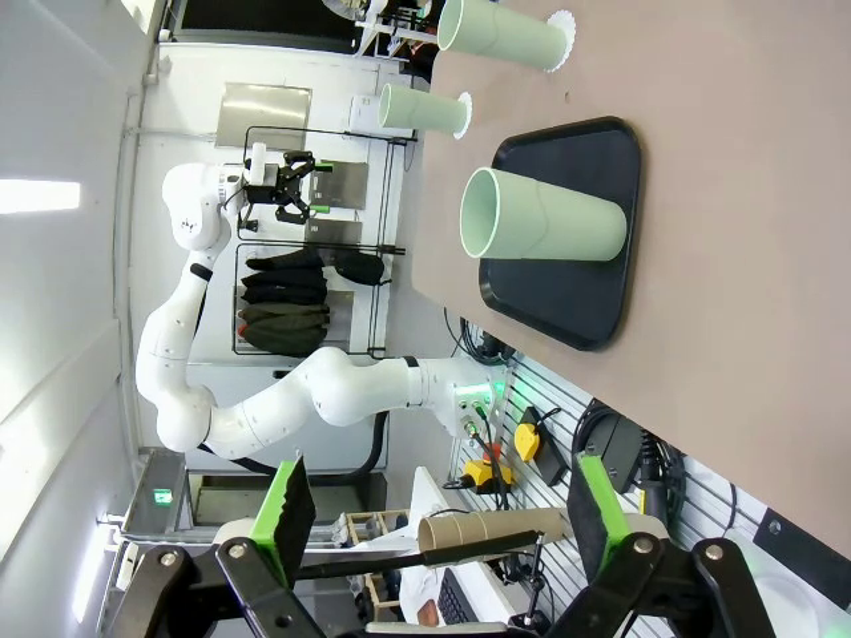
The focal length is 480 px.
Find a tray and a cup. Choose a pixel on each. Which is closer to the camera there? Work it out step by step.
Tray: at (568, 299), depth ≈ 57.3 cm
Cup: at (515, 218), depth ≈ 41.5 cm
Compare the depths: 41.5 < 57.3
Answer: cup
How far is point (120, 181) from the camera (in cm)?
357.0
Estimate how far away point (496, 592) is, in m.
0.88
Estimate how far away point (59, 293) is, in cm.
267.4
